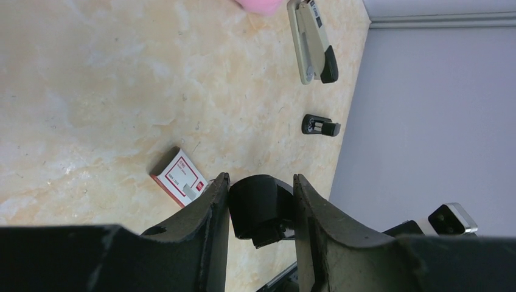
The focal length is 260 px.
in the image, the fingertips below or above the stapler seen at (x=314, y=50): below
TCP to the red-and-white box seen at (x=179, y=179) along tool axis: 7 centimeters
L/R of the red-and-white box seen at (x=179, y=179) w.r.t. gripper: left
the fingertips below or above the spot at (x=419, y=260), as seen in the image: above
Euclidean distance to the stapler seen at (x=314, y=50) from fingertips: 34 centimeters
